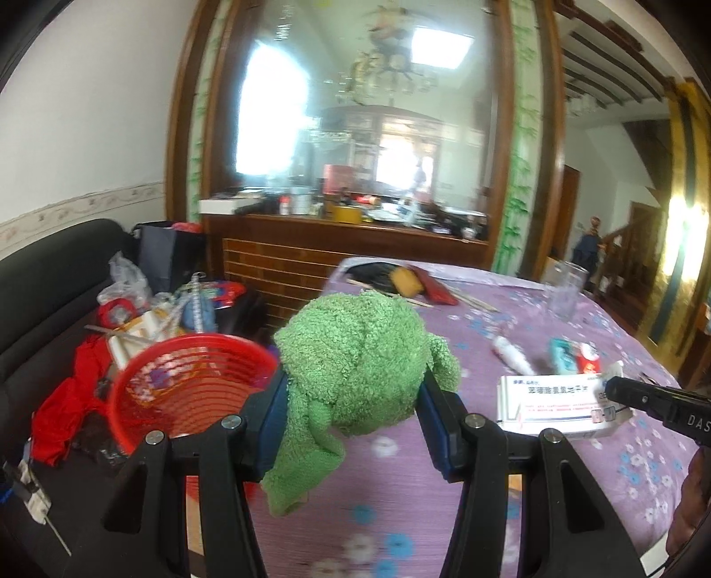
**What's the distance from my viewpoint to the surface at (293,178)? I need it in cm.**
Depth: 112.3 centimeters.

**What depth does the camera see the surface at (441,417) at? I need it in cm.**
Looks like 8.3 centimeters.

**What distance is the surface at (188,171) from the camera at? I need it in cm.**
112.1 centimeters.

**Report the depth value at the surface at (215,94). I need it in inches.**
Looks like 33.3 inches.

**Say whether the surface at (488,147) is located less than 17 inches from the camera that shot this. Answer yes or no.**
no

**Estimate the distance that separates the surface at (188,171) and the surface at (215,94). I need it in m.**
I get 0.444 meters.

